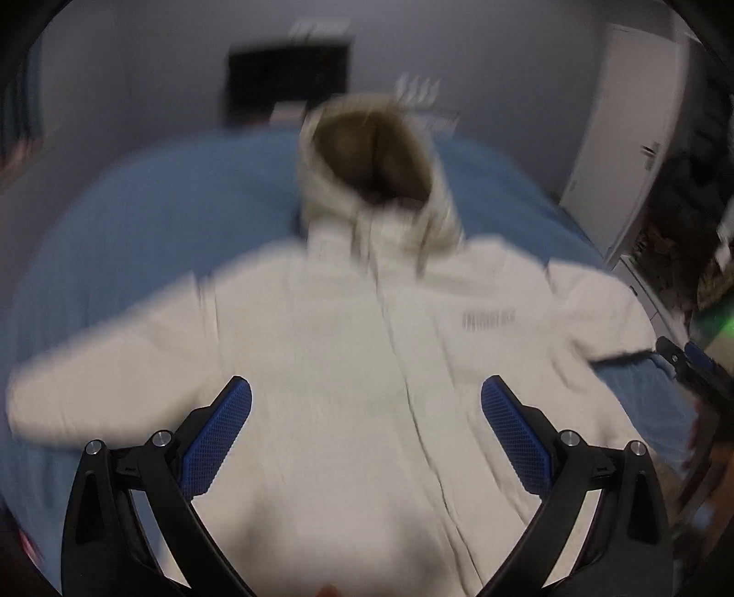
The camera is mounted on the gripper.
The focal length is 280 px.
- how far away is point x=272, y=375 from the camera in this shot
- The range from the camera to point x=272, y=375 is 299 millimeters.
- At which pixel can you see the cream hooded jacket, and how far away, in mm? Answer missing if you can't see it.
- x=367, y=368, 330 millimeters
